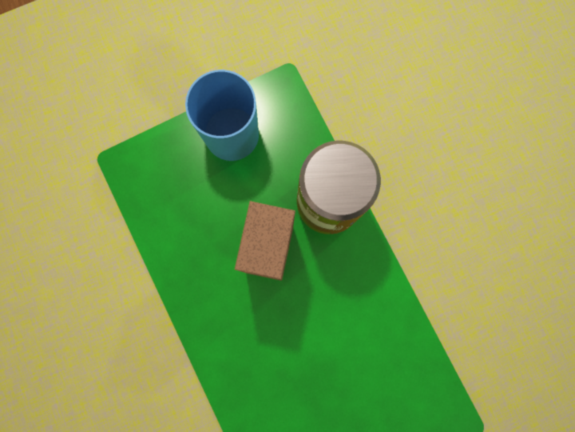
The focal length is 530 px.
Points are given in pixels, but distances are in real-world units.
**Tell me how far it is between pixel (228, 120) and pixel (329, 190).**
17.8 cm.

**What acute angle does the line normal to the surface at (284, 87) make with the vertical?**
0 degrees.

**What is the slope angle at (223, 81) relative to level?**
89 degrees.

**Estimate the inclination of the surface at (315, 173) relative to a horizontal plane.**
0 degrees.

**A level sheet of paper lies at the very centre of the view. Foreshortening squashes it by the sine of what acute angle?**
83 degrees.

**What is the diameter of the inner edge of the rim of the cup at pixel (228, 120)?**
5.8 cm.

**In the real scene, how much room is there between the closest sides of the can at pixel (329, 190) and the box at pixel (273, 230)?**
1.1 cm.

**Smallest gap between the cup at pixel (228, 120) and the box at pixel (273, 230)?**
6.3 cm.

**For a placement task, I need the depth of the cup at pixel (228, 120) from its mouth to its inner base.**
9.1 cm.

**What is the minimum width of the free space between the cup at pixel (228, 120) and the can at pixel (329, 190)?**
6.0 cm.

